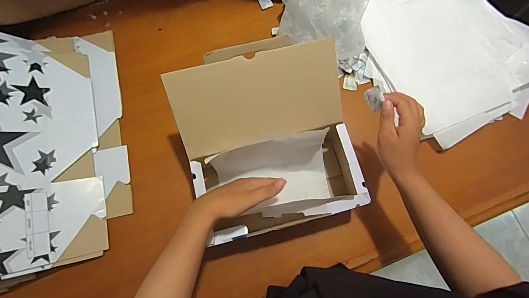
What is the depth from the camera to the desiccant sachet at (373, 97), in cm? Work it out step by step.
Edge pixels: (368, 89), (380, 109)
True size across the view ≈ 3.6 cm
Size in the image = sqrt((380 - 368)^2 + (109 - 89)^2) = 23 px
Focal length ≈ 280 px
Distance from the camera = focal length * true size / size in the image = 280 * 3.6 / 23 = 43.8 cm
